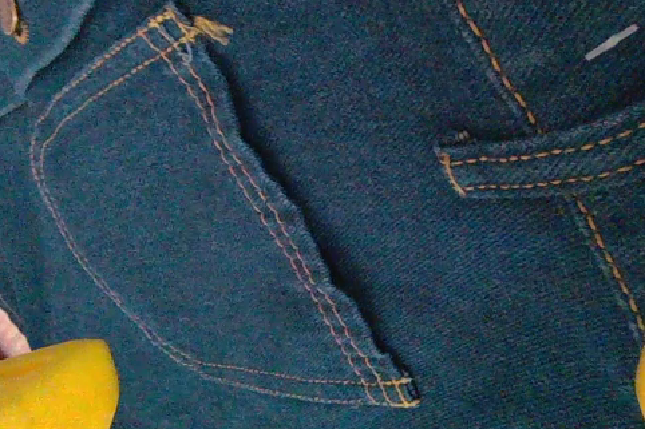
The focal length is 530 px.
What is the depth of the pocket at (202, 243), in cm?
17.7
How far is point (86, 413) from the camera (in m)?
0.085
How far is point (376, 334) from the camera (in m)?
0.149
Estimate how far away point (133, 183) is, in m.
0.178
